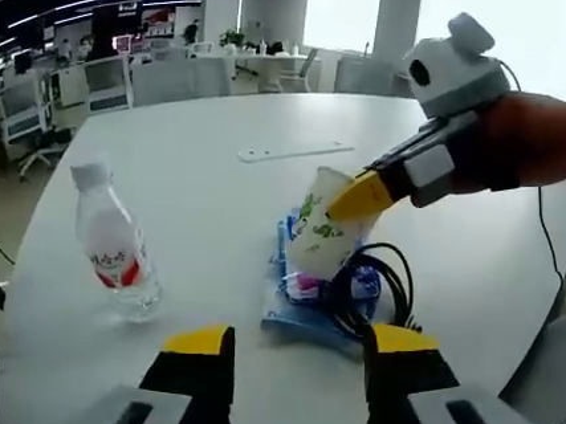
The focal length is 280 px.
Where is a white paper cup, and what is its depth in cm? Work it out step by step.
Position in the image: (322, 244)
Opposite edges: (300, 212), (359, 239)
Size in pixels = √((359 - 300)² + (239 - 212)²) = 65 px
True size ≈ 5.2 cm
Distance = focal length · true size / size in pixels = 280 · 5.2 / 65 = 22.4 cm
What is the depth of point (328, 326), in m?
0.250
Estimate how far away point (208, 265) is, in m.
0.325
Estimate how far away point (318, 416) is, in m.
0.190
